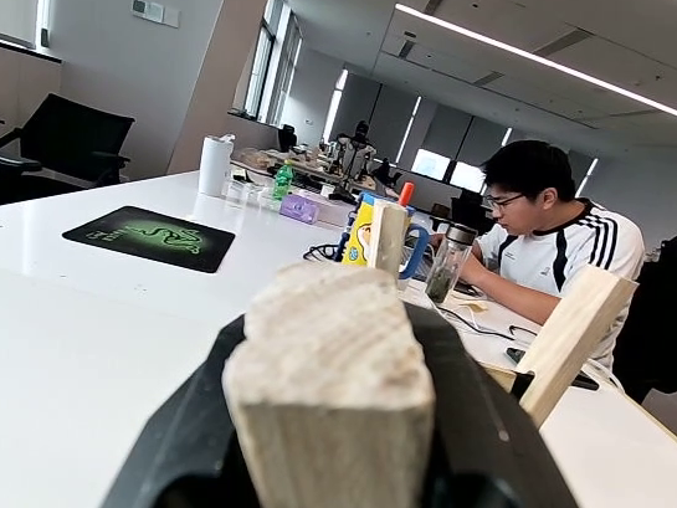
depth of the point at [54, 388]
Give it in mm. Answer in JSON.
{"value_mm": 297}
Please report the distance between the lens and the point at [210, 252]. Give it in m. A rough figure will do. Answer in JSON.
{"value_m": 0.69}
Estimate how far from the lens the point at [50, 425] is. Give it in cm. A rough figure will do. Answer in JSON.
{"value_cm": 26}
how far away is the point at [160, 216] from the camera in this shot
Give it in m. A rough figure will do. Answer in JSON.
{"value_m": 0.80}
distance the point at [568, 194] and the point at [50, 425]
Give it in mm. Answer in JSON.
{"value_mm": 1178}
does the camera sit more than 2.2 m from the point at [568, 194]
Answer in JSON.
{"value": false}
